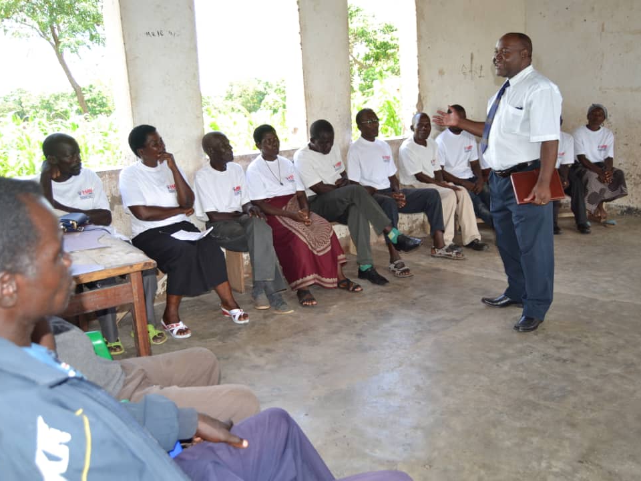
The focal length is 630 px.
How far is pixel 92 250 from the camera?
3112mm

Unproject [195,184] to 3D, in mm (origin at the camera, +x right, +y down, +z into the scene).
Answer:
(-866, -388, 4400)

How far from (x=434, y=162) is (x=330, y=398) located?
335cm

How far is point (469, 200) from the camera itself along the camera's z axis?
220 inches

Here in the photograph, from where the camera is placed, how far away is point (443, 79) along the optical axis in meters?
6.30

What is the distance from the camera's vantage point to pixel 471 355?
11.0ft

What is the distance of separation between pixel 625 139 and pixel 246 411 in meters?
6.13

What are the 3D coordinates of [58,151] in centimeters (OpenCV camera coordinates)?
(-155, -53, 375)

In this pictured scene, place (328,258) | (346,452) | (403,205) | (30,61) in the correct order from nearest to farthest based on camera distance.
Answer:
(346,452) < (328,258) < (403,205) < (30,61)

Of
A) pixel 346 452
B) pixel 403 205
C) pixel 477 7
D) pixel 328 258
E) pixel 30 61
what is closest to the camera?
pixel 346 452

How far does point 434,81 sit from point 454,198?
141 centimetres

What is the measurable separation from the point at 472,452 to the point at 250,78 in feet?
43.9

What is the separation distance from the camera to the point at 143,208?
401 centimetres

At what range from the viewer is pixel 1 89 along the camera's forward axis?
9.48 meters

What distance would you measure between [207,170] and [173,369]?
8.30 ft

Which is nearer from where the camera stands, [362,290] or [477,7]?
[362,290]

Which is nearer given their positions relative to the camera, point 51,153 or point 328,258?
point 51,153

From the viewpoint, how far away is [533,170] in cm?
353

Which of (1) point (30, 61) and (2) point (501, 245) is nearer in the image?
(2) point (501, 245)

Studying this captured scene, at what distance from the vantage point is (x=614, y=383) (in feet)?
9.70

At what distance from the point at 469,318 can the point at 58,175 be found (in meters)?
2.64

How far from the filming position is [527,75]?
3.48 m

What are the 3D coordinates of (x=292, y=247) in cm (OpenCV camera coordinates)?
(-20, 5, 443)
